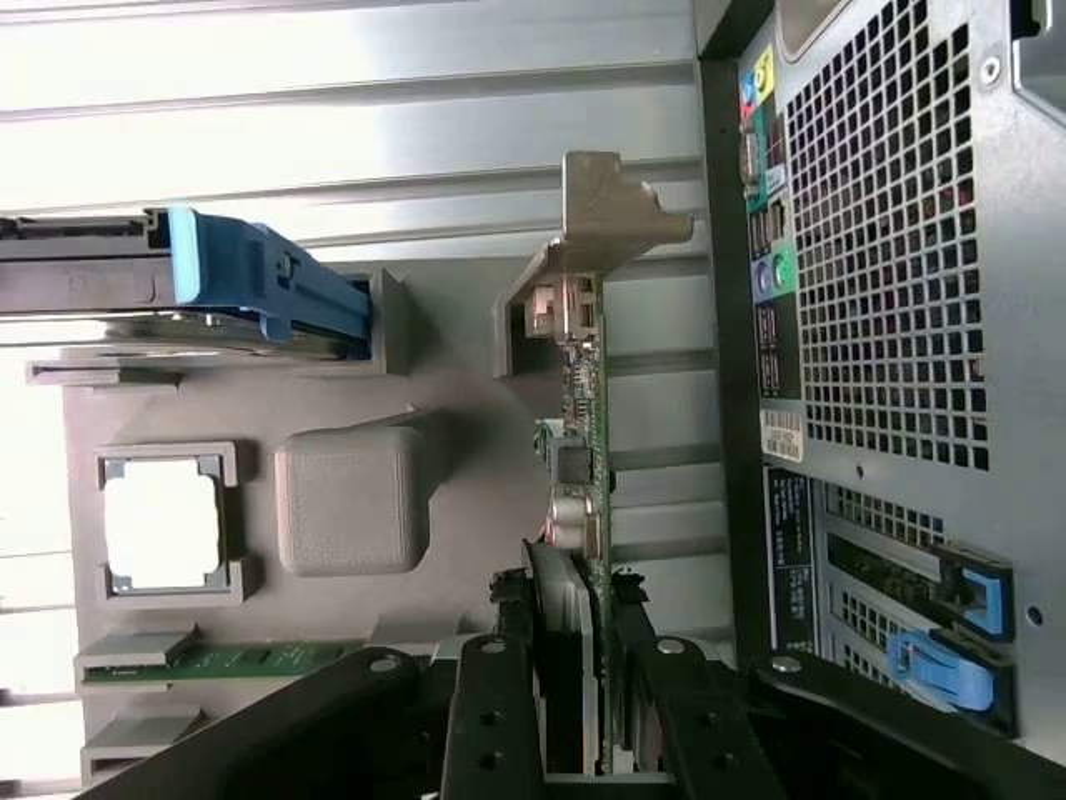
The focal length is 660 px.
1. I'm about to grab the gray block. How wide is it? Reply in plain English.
Close to 1.2 inches.
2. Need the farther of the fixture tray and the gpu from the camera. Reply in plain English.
The fixture tray.
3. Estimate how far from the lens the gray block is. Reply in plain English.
Looks like 5.1 inches.
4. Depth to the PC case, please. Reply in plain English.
That's 6.3 inches.
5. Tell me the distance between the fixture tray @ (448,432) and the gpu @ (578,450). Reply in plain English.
They're about 5.1 inches apart.
